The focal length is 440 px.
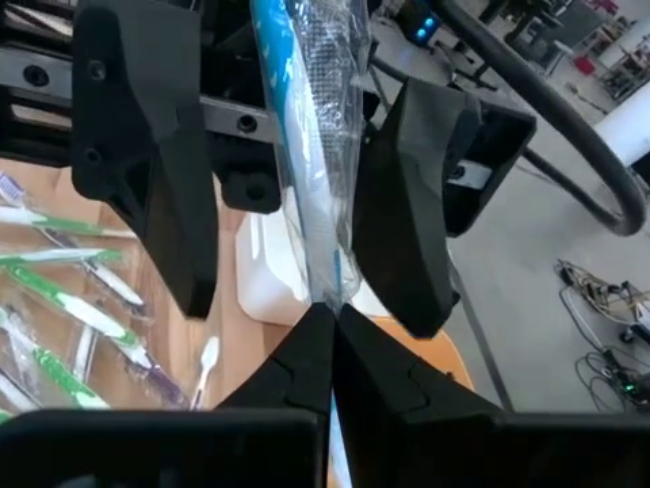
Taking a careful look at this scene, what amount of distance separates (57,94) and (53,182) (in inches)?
13.90

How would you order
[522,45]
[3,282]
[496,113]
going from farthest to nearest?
[522,45], [3,282], [496,113]

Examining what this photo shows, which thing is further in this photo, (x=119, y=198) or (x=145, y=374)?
(x=145, y=374)

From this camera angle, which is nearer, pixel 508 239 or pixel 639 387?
pixel 639 387

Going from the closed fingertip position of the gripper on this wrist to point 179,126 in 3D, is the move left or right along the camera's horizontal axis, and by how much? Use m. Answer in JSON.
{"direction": "left", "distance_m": 0.035}

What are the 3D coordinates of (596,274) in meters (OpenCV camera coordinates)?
(2.083, 0.236, 3.541)

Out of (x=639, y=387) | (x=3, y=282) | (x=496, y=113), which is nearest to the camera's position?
(x=496, y=113)

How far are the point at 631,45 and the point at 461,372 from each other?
631.7 cm

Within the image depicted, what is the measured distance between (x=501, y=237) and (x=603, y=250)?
1.474 m

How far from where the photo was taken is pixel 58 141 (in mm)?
138

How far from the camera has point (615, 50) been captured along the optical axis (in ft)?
17.571

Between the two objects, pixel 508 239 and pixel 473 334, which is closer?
pixel 473 334

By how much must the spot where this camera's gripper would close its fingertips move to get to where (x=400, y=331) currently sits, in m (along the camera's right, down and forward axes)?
(0.075, 0.072, 0.355)

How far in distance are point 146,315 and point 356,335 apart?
0.348 metres

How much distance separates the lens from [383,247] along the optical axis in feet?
0.395

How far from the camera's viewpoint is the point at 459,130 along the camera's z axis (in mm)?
141

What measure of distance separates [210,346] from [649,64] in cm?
646.1

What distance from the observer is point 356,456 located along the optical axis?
0.081m

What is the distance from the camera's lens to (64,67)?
11.8cm

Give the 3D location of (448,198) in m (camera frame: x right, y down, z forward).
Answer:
(0.051, -0.019, 0.188)

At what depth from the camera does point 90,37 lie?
0.332 ft

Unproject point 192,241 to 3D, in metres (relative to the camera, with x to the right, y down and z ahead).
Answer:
(-0.025, 0.000, 0.081)

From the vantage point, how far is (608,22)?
204.41 inches

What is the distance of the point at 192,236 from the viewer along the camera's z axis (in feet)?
0.268

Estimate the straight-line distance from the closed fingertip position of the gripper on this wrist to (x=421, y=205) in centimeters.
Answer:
3.6

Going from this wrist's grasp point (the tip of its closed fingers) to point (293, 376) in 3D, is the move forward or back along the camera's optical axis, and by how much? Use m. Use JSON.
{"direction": "back", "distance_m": 0.042}

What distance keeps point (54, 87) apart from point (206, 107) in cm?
4.3
